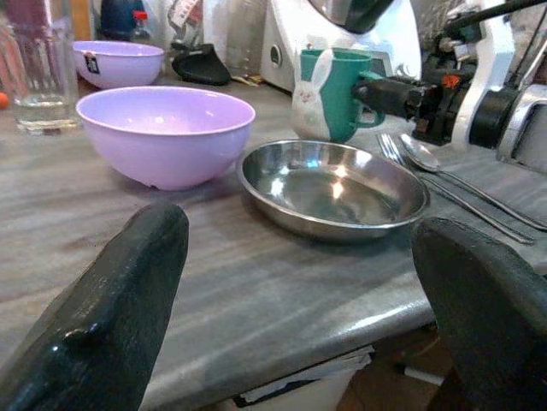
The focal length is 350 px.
Does the spot at (354,21) or the spot at (199,181) sit farther from the camera? Tell me briefly.
Answer: It's the spot at (354,21).
What's the straight distance from the spot at (121,186) over to the spot at (354,21)? Tell me briefly.
Answer: About 51.7 cm.
Check whether the distance from the camera to the spot at (316,255) exceeds 14 cm.
Answer: yes
Give me the range from the camera to the spot at (176,121). Tell me briefly.
Answer: Depth: 34.3 cm.
Of the spot at (279,256) and the spot at (121,186), which is a longer way from the camera? Tell me briefly.
Answer: The spot at (121,186) is the farther one.
Distance of the spot at (140,31) from the lens? Tell me briefly.
Answer: It's 61.0 cm away.
What's the 3D distance the spot at (199,181) to the spot at (316,255)? Tell me briefly.
Answer: Roughly 11.1 cm.
